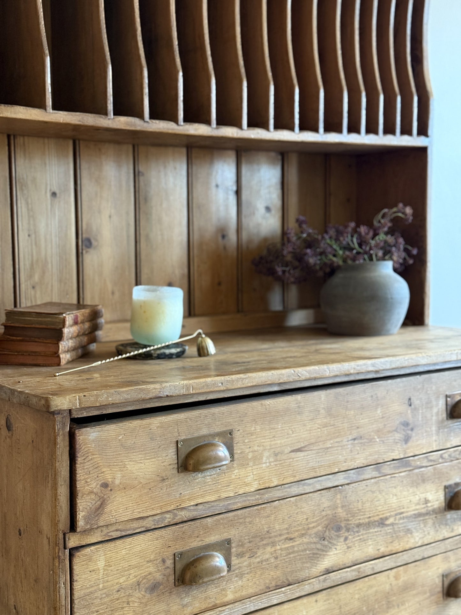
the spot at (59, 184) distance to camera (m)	1.95
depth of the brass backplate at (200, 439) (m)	1.63
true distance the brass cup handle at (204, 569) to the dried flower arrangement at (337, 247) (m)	0.74
